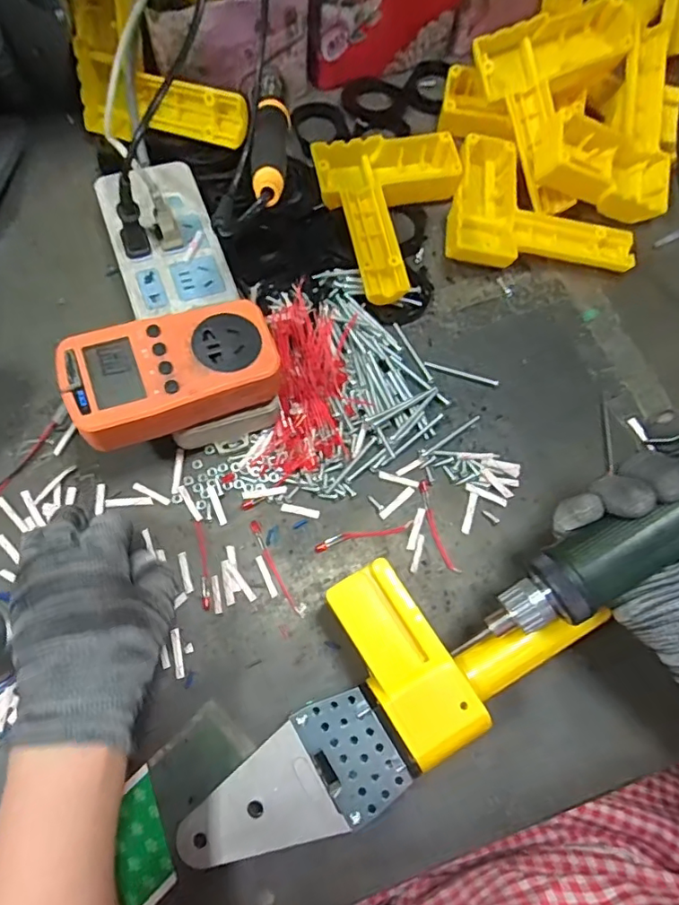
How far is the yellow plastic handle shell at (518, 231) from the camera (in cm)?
42.3
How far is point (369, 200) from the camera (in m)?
0.406
